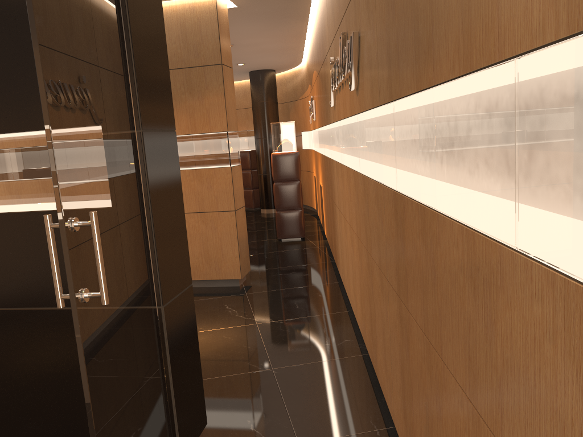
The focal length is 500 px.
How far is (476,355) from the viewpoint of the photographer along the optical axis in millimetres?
1377

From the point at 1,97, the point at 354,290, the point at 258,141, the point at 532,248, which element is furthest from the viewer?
the point at 258,141

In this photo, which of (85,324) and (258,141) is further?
(258,141)

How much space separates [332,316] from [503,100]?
156 inches

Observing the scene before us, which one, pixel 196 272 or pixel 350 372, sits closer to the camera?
pixel 350 372

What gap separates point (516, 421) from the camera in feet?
3.75

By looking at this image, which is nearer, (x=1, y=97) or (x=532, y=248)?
(x=532, y=248)

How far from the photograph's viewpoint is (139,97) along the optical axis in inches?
94.1

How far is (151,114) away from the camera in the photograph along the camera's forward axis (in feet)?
8.20

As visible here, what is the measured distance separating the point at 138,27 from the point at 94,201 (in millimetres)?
1027

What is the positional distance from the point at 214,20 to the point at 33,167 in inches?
143

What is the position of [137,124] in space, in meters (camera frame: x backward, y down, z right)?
(-2.40, -0.45, -0.73)

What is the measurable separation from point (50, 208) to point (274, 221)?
27.3ft

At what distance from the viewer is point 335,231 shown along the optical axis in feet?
20.1

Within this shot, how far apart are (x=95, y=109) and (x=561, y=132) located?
1.62 meters

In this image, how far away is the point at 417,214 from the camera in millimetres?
1941

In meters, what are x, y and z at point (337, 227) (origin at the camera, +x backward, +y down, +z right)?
(-5.82, 0.11, 0.53)

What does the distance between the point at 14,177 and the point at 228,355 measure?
7.38 feet

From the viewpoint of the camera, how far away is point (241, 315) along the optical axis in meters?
5.09

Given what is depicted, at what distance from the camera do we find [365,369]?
373 cm

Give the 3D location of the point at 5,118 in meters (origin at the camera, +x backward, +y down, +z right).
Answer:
(-2.52, -0.50, -1.43)

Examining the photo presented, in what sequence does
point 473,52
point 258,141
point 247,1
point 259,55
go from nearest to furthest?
point 473,52 → point 247,1 → point 259,55 → point 258,141

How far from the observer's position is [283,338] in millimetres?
4411
